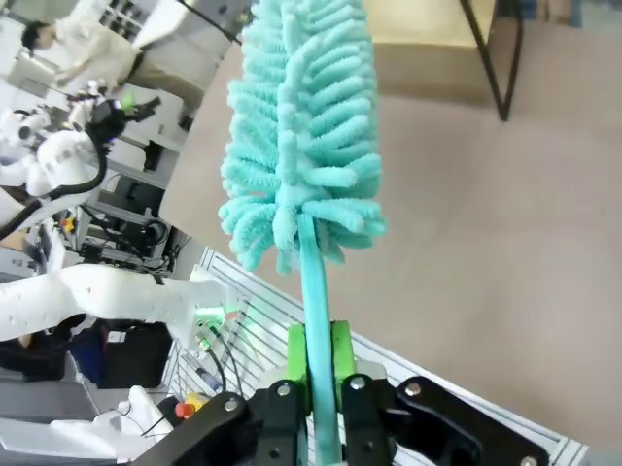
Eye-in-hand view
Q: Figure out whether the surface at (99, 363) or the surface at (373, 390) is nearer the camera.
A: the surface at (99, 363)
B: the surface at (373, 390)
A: B: the surface at (373, 390)
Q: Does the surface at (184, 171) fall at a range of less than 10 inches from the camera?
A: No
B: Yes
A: A: No
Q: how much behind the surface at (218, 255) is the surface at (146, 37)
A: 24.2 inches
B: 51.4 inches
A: A: 24.2 inches
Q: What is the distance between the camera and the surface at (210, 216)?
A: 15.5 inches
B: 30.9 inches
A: B: 30.9 inches
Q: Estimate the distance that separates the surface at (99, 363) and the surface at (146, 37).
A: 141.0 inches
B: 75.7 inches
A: B: 75.7 inches
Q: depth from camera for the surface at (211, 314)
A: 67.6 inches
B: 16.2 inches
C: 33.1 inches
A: C: 33.1 inches
